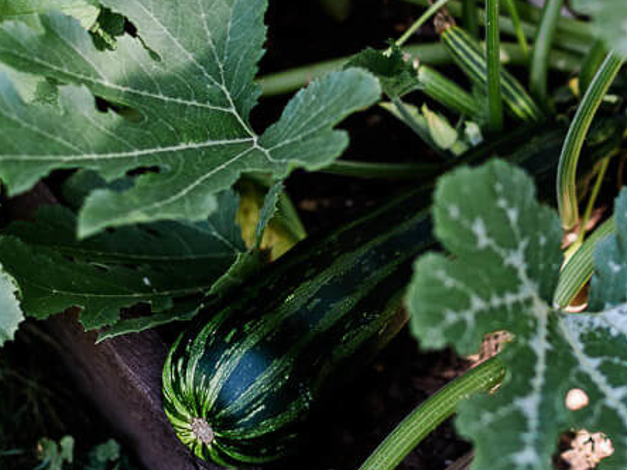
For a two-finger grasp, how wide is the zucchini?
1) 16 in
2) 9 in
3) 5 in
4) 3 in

4) 3 in

